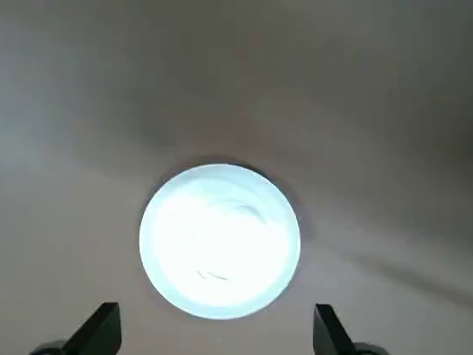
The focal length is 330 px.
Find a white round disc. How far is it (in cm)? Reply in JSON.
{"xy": [220, 239], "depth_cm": 39.1}
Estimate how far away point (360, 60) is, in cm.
35.8
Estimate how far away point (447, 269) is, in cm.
39.8
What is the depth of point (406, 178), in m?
0.380
